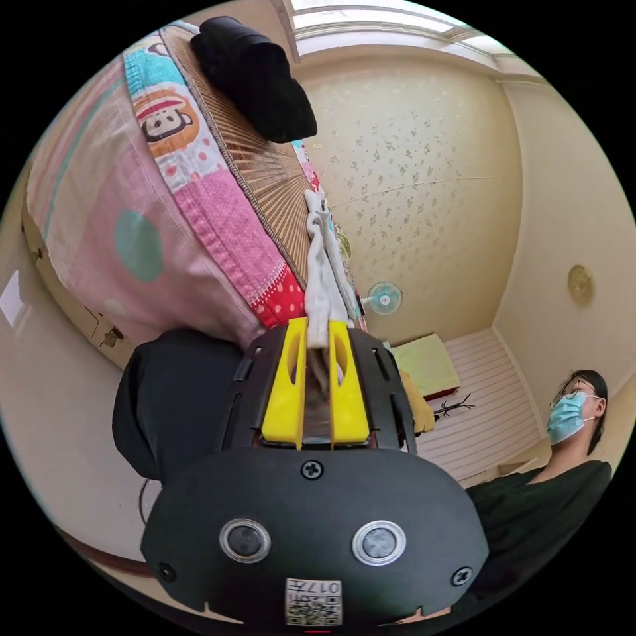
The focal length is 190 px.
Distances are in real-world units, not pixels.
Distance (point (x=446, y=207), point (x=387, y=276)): 1.26 m
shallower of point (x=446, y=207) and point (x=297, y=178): Point (x=297, y=178)
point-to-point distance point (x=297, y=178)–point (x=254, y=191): 0.60 m
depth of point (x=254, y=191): 0.24 m
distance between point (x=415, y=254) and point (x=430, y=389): 2.37 m
